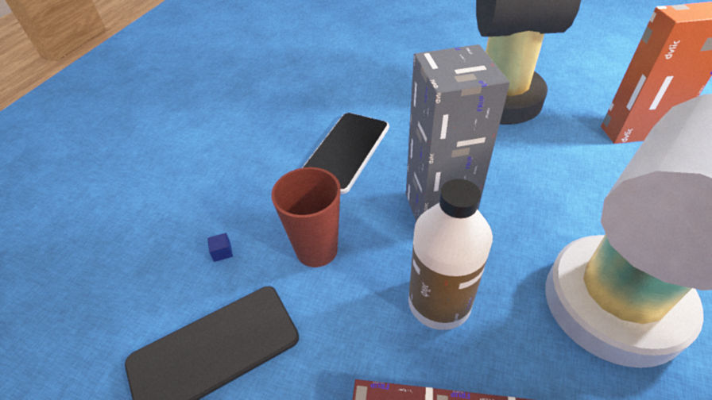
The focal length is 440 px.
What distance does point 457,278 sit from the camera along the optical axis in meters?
0.36

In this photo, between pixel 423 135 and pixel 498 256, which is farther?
pixel 498 256

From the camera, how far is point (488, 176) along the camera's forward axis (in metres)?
0.57

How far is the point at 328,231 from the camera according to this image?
0.44 metres

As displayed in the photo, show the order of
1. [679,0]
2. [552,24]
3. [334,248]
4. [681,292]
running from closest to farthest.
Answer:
[681,292]
[334,248]
[552,24]
[679,0]

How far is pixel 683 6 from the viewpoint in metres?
0.50

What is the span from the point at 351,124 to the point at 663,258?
17.10 inches

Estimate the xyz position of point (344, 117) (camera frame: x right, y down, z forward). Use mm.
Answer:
(-17, -124, 660)

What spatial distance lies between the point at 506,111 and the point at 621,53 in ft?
1.02

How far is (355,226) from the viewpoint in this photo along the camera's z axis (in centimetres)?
52.7

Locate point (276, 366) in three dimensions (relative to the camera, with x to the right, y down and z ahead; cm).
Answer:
(-7.6, 15.8, 41.6)

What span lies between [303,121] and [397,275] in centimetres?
30.8

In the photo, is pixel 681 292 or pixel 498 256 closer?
pixel 681 292

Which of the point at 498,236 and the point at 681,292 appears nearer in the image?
the point at 681,292

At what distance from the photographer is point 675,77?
1.745 feet

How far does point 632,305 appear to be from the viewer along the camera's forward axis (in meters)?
0.38

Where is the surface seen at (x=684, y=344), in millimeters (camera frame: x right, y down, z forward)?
(285, 125, 379)

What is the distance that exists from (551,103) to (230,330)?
0.56 meters

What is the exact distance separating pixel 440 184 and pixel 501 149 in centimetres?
19.9

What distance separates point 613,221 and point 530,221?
200 mm

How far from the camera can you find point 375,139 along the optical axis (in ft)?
2.04

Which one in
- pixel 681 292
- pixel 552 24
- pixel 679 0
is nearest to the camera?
pixel 681 292

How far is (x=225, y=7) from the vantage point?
3.156ft
